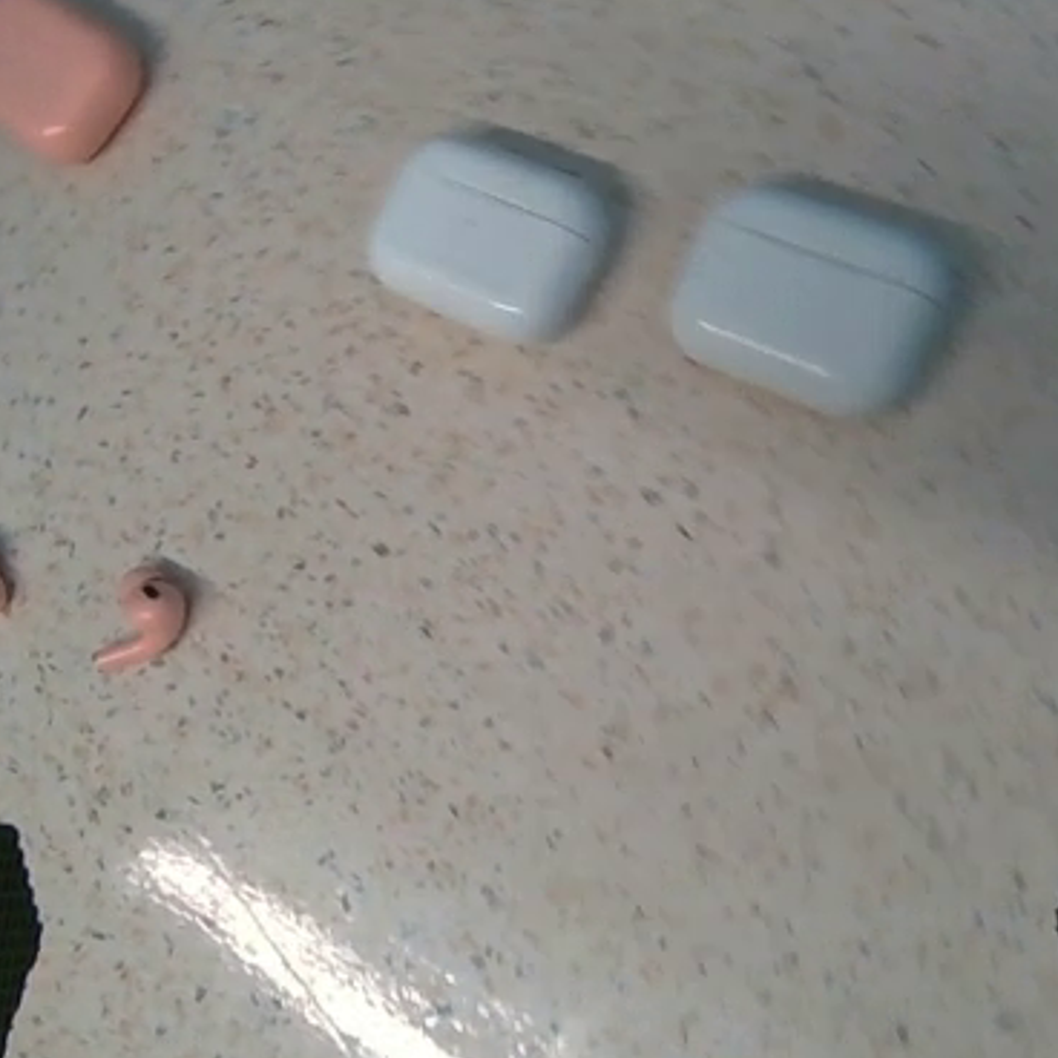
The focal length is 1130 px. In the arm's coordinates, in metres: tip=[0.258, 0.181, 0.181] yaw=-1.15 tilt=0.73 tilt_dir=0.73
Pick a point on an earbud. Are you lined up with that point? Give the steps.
Earbud: pixel (156, 602)
Going straight down, the gripper lands at: (744, 779)
Gap right in the image ≈ -0.148 m
Gap up in the image ≈ 0.043 m
Image right, in the arm's axes = (cos(yaw), sin(yaw)) = (cos(-1.15), sin(-1.15)) = (0.408, -0.913)
Image up, in the arm's axes = (-sin(yaw), cos(yaw)) = (0.913, 0.408)
Move = gap right × image right + gap up × image up = -0.148 × (0.408, -0.913) + 0.043 × (0.913, 0.408) = (-0.021, 0.153) m
Target = tip + move = (0.258, 0.181) + (-0.021, 0.153) = (0.237, 0.334) m
Length of the move = √((-0.021)² + 0.153²) = 0.154 m
Lined up (within 0.02 m)? 0.154 ≥ 0.02, so no
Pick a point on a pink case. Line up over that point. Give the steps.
Pink case: pixel (47, 70)
Going straight down, the gripper lands at: (744, 779)
Gap right in the image ≈ -0.189 m
Gap up in the image ≈ 0.199 m
Image right, in the arm's axes = (cos(yaw), sin(yaw)) = (cos(-1.15), sin(-1.15)) = (0.408, -0.913)
Image up, in the arm's axes = (-sin(yaw), cos(yaw)) = (0.913, 0.408)
Move = gap right × image right + gap up × image up = -0.189 × (0.408, -0.913) + 0.199 × (0.913, 0.408) = (0.105, 0.254) m
Target = tip + move = (0.258, 0.181) + (0.105, 0.254) = (0.363, 0.435) m
Length of the move = √(0.105² + 0.254²) = 0.275 m
Lined up already (within 0.02 m)? 0.275 ≥ 0.02, so no
